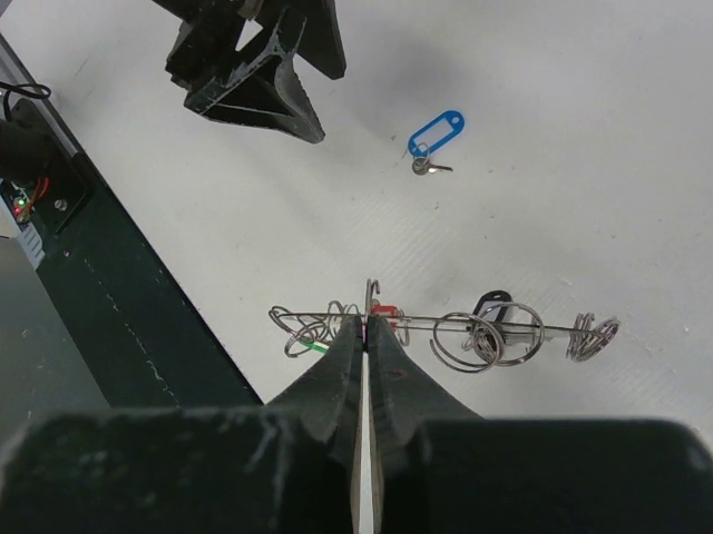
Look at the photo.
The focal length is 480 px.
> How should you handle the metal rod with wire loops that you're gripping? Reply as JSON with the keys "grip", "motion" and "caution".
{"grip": "firm, near the middle of the rod", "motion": "slow and level", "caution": "avoid tilting it, so the rings hanging on it don't slide off"}
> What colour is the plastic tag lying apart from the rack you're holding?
The tag is blue.
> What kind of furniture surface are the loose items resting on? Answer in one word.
Table
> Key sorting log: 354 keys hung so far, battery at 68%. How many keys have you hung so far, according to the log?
354 keys
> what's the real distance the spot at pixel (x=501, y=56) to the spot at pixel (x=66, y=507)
40.7 centimetres
